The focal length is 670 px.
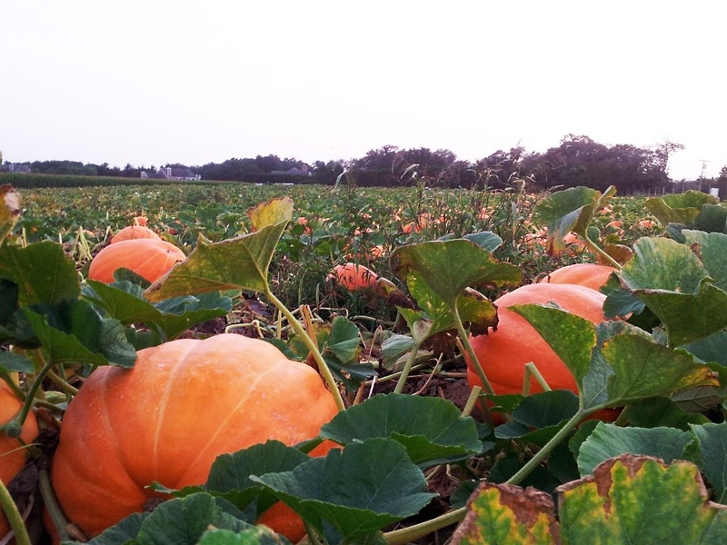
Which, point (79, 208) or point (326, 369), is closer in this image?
point (326, 369)

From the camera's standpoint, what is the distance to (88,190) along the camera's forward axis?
20571mm

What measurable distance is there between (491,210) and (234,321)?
1482 mm

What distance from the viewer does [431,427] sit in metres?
0.91

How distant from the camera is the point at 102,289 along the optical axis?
42.3 inches

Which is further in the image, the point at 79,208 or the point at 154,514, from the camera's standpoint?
the point at 79,208

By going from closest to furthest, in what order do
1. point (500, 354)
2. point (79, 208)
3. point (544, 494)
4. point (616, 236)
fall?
point (544, 494)
point (500, 354)
point (616, 236)
point (79, 208)

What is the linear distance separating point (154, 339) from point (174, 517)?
2.43 ft

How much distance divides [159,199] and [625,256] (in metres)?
10.6

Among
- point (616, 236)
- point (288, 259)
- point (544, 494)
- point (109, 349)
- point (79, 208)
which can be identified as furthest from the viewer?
point (79, 208)

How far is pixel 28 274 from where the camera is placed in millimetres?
1003

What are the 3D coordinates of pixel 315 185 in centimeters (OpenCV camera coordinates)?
(-168, -306, 2376)

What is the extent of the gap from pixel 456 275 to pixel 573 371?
0.24m

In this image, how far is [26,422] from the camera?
107cm

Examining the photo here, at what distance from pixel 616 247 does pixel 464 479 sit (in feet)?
3.26

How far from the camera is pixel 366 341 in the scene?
239 centimetres

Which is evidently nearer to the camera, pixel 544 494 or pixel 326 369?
pixel 544 494

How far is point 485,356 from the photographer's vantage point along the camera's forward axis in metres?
1.55

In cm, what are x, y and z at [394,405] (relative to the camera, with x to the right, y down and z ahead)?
(4, 18, 92)

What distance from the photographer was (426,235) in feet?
8.90

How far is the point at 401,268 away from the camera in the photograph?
1.24 meters

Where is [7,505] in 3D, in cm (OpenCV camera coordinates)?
(-42, 28, 79)

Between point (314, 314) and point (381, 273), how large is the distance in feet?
1.18
